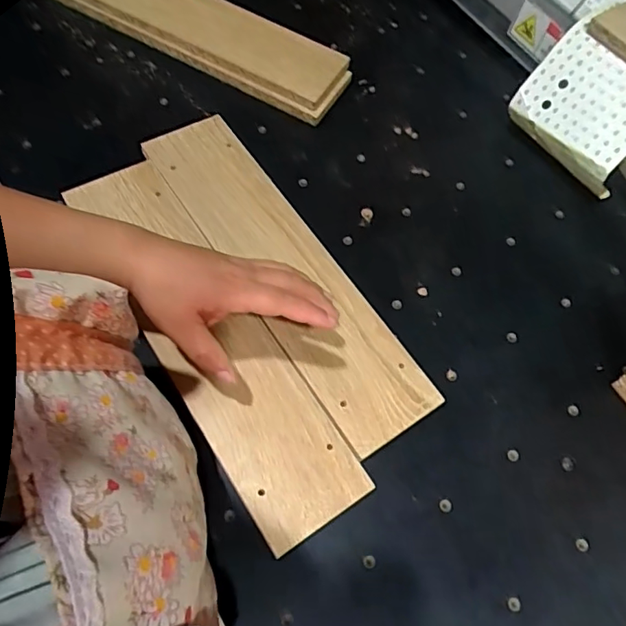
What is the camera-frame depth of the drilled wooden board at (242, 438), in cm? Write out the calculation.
Opposite edges: (98, 181), (326, 523)
Actual span across the line of sight ≈ 35.8 cm
Span in pixels = √((326 − 98)² + (523 − 181)²) = 411 px
Focal length ≈ 550 px
Depth = focal length × actual span / span in pixels = 550 × 35.8 / 411 = 47.9 cm
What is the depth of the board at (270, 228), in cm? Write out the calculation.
Opposite edges: (185, 126), (402, 430)
Actual span across the line of sight ≈ 35.3 cm
Span in pixels = √((402 − 185)² + (430 − 126)²) = 374 px
Depth = focal length × actual span / span in pixels = 550 × 35.3 / 374 = 51.9 cm
